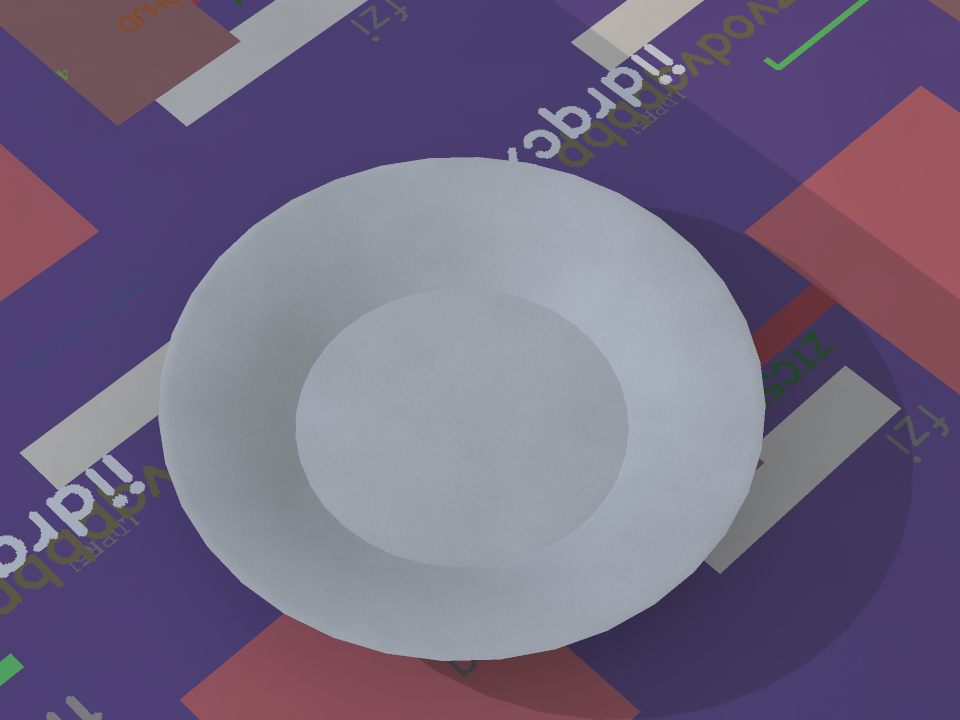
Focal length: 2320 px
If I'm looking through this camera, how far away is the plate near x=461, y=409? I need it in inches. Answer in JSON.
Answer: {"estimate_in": 24.1}
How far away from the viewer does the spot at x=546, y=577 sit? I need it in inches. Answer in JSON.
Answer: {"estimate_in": 22.7}
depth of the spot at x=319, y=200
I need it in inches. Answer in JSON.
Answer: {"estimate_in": 24.9}
